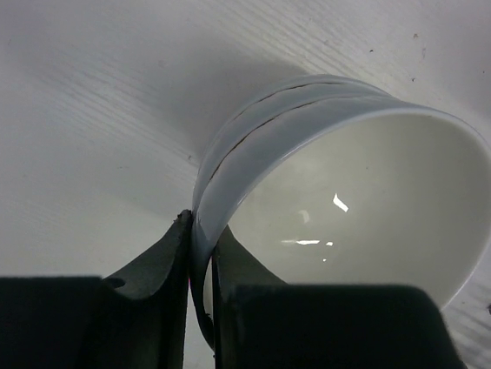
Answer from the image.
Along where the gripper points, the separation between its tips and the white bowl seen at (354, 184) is 2.3cm.
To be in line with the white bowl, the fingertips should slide 7.3cm to the right.
